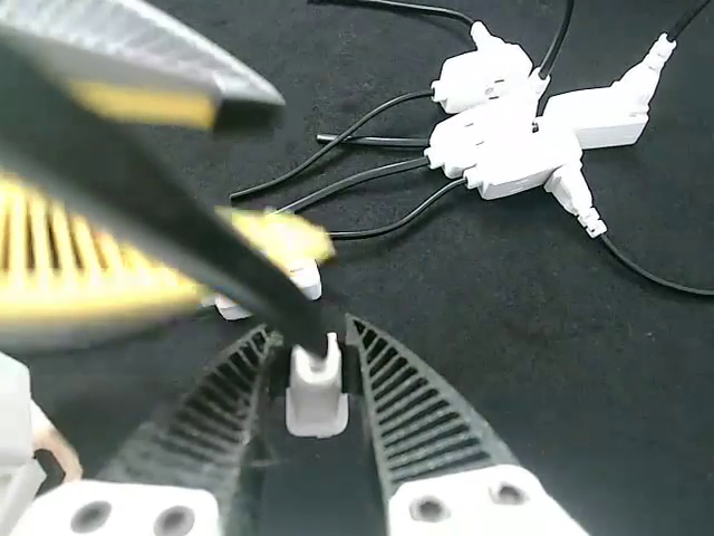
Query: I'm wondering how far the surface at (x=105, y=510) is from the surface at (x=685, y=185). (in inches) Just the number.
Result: 12.2
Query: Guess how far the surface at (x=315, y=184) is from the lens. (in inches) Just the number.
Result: 11.1
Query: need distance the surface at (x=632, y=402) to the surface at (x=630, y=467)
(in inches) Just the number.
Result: 1.1
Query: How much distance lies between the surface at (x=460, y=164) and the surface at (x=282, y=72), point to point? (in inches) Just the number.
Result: 5.3
